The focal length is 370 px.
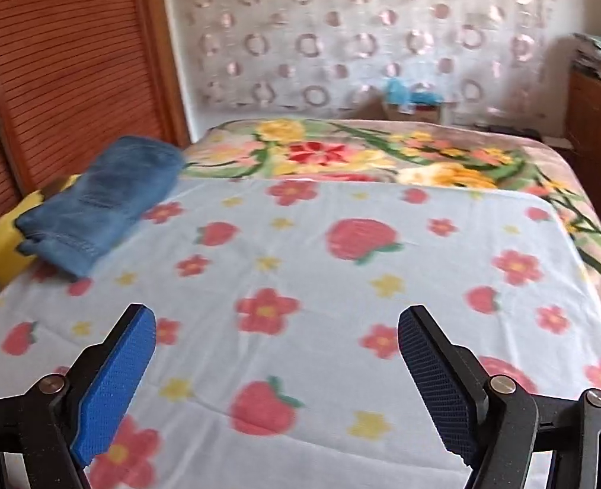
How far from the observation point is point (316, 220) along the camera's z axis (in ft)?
1.489

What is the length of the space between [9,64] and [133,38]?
55.1 cm

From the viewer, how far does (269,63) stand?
2.018 meters

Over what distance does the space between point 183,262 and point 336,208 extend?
8.01 inches

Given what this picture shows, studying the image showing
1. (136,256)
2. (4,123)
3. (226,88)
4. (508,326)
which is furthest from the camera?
(226,88)

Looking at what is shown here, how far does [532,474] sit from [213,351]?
280 mm

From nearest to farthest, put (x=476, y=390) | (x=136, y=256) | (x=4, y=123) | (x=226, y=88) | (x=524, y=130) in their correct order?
(x=476, y=390), (x=136, y=256), (x=4, y=123), (x=524, y=130), (x=226, y=88)

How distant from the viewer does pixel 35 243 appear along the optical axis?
36.7cm

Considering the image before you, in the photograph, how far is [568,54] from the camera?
58.03 inches

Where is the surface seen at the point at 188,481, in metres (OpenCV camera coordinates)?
(-0.074, 0.169, 0.211)

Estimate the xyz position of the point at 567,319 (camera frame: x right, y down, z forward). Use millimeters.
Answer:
(263, 79, 287)

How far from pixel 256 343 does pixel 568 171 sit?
1.333 meters

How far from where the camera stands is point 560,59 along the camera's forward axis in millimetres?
1510

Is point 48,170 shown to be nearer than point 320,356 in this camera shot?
No

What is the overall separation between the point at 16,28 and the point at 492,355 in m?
1.159

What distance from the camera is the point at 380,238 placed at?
41.4cm

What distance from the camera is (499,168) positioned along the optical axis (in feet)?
3.630

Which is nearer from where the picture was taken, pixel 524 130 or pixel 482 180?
pixel 482 180

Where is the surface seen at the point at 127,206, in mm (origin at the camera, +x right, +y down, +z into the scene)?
(-222, -47, 436)

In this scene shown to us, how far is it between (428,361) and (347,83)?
7.045 feet

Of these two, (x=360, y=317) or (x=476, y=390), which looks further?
(x=360, y=317)

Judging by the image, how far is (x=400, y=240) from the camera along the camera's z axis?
40.9 centimetres

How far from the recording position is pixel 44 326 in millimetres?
323
